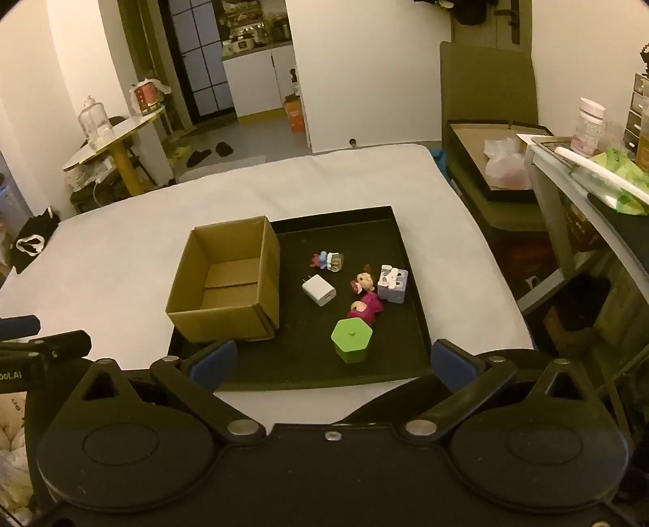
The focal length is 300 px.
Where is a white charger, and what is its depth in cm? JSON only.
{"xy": [316, 286], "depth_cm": 49.7}
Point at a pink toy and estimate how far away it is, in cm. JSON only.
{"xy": [364, 310], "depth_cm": 44.1}
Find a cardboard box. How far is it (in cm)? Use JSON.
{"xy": [224, 293], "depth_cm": 52.2}
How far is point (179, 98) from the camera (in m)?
2.757
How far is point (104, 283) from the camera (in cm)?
61.3
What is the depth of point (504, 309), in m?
0.429
